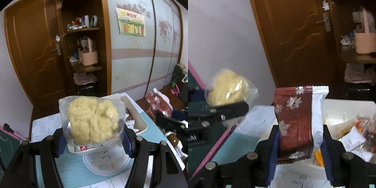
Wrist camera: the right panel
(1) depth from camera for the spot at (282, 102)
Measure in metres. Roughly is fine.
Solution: approximately 0.12 m
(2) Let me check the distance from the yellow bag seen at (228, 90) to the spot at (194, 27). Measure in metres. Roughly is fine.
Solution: approximately 1.07 m
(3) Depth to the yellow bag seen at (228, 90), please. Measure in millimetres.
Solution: approximately 167 mm
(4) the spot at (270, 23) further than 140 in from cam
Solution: no
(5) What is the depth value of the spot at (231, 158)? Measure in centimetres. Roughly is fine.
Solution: approximately 46 cm
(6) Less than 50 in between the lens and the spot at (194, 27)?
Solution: yes
